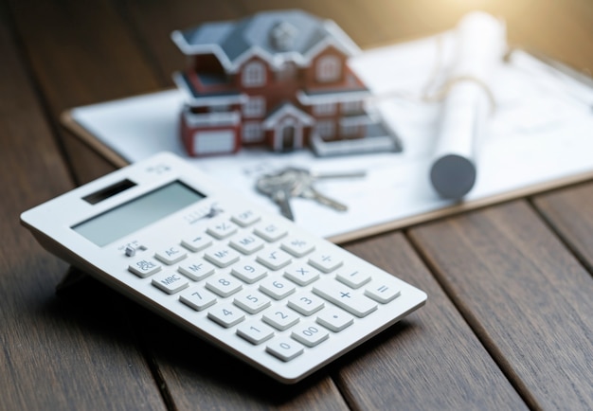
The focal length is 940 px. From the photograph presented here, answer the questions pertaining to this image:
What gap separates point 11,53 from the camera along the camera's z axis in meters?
0.94

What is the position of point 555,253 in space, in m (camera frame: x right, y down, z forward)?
(0.18, 0.03, 0.67)

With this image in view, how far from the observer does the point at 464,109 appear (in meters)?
0.80

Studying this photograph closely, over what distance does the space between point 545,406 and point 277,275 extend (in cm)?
18

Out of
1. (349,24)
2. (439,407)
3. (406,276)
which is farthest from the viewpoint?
(349,24)

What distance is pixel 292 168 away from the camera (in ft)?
2.55

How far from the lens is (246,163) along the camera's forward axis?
79cm

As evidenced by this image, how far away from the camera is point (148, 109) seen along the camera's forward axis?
0.87 m

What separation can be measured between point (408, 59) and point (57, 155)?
38cm

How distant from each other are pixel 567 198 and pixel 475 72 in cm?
16

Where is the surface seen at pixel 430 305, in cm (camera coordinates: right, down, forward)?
(9, 6, 61)

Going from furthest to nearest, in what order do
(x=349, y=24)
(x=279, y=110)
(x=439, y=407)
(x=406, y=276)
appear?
(x=349, y=24) → (x=279, y=110) → (x=406, y=276) → (x=439, y=407)

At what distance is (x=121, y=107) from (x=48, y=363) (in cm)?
37

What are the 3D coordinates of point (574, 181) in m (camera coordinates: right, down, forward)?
(0.23, -0.02, 0.77)

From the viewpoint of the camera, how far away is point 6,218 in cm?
69

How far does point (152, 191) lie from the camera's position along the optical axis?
66 cm

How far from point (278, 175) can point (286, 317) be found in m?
0.23

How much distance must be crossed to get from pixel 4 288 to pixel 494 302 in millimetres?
322

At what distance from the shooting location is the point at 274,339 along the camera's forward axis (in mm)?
533

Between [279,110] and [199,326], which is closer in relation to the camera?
[199,326]

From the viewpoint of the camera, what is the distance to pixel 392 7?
3.54 ft

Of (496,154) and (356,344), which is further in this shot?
(496,154)
